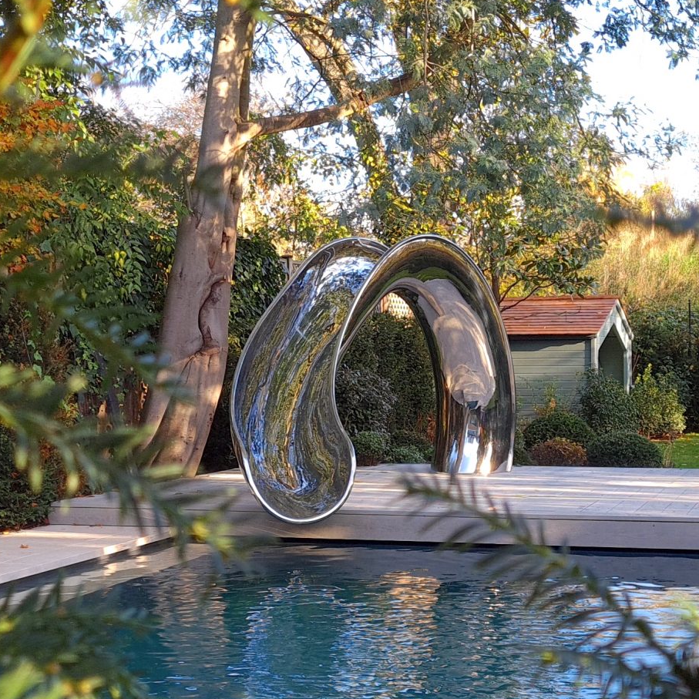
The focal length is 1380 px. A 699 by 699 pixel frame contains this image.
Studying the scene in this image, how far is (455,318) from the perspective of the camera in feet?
46.7

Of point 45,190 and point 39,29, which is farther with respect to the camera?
point 45,190

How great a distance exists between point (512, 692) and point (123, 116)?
462 inches

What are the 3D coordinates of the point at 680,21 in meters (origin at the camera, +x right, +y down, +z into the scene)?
(4.02, -3.97, 16.91)

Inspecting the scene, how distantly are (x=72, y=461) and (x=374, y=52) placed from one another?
15.7 m

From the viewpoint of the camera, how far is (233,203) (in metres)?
15.6

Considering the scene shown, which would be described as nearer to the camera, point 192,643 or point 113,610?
point 113,610

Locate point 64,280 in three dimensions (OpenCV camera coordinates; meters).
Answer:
(-0.19, -0.05, 0.92)

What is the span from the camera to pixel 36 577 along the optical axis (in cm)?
1011

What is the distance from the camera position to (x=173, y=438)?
14521 millimetres

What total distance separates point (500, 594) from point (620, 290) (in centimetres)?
2327

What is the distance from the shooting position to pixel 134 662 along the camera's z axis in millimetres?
7781

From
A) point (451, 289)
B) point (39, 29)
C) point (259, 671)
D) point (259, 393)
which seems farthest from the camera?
point (451, 289)

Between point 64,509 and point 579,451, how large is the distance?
28.1ft

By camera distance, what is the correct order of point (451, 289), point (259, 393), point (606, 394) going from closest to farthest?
1. point (259, 393)
2. point (451, 289)
3. point (606, 394)

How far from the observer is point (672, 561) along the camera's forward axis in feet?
39.4

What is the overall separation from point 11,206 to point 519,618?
8.34 m

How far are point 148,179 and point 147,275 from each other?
50.3 ft

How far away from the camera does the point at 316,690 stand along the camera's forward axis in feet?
24.3

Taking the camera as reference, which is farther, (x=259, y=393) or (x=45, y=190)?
(x=259, y=393)

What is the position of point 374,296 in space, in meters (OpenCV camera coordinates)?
(0.23, -0.49, 12.86)

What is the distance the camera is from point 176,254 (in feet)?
51.7

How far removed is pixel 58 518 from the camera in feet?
44.0
